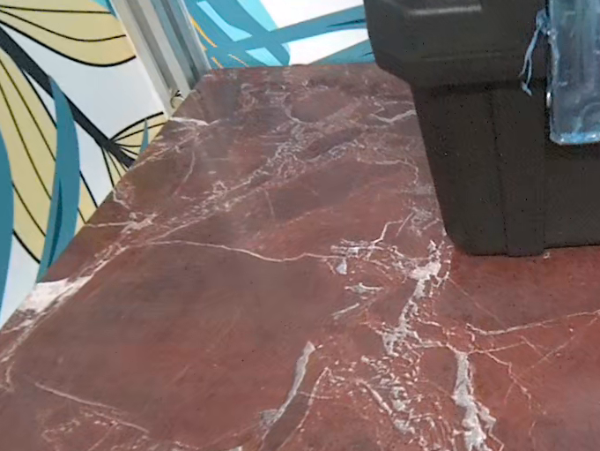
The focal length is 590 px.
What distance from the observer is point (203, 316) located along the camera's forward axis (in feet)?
0.944

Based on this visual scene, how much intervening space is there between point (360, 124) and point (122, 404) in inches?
7.64

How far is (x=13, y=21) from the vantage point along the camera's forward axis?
416 millimetres

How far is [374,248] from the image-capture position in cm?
28.6

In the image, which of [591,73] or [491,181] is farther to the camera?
[491,181]

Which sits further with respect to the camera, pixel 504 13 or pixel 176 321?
pixel 176 321

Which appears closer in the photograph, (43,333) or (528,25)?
(528,25)

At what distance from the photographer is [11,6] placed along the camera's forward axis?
0.415 metres

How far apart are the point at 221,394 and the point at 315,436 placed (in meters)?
0.047

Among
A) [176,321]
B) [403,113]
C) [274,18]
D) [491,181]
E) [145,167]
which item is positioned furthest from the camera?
[274,18]

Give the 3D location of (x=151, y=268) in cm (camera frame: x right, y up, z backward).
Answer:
(-6.7, -2.1, -32.5)

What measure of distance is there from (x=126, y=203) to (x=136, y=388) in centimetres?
13.2

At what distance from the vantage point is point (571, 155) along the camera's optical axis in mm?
206

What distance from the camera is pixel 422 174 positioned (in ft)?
1.037

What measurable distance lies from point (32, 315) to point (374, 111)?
0.203 m

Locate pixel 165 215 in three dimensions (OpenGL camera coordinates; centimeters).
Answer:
(-6.5, 0.3, -35.5)

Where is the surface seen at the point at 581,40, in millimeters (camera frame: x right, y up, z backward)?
(85, 54, -169)

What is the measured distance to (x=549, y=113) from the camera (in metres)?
0.190

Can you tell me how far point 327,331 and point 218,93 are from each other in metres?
0.233

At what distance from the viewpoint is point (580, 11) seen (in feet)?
0.539

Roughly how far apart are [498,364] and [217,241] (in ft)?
0.535

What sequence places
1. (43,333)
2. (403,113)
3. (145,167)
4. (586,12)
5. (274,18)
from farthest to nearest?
(274,18)
(145,167)
(403,113)
(43,333)
(586,12)

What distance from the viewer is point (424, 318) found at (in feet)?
0.802
